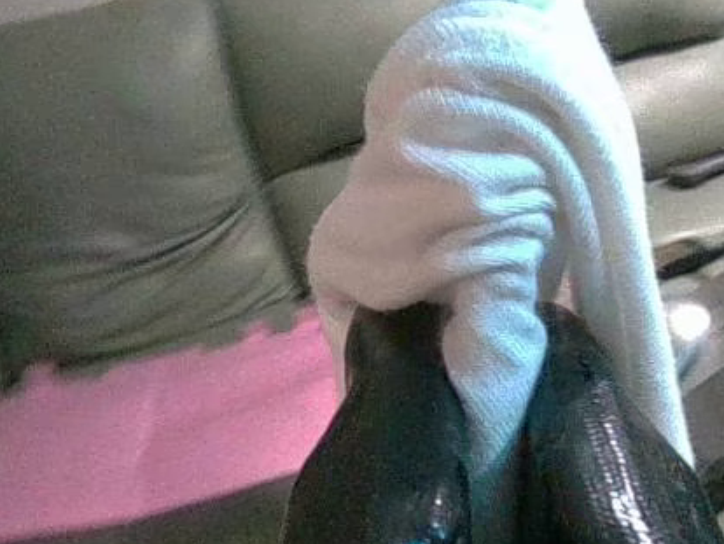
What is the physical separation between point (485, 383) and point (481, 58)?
0.033 metres

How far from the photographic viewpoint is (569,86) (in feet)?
0.241

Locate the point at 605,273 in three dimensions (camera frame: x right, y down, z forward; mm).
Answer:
(28, 0, 79)

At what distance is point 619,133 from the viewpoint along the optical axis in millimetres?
78

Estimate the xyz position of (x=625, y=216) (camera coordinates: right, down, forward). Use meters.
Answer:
(0.030, -0.006, 0.077)

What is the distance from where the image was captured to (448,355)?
7.0 cm

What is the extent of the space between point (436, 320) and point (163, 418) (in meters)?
0.894

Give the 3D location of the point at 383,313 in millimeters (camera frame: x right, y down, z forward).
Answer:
(2, 5, 79)

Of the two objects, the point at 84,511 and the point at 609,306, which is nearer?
the point at 609,306

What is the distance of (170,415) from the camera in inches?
36.09

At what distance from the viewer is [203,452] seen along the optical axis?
2.766 ft

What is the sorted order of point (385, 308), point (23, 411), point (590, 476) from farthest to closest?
point (23, 411) > point (385, 308) > point (590, 476)

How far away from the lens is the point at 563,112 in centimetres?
7.4

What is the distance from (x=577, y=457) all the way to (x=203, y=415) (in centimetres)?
88.6

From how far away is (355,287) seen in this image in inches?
3.20

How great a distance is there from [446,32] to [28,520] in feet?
2.807

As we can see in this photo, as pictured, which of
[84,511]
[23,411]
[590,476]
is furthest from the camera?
[23,411]

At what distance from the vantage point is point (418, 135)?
7.4 centimetres

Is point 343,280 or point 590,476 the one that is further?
point 343,280

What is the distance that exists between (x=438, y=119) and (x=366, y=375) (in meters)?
0.027

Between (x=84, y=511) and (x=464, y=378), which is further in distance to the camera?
(x=84, y=511)

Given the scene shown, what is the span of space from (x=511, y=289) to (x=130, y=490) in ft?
2.697

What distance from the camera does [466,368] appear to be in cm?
6.8
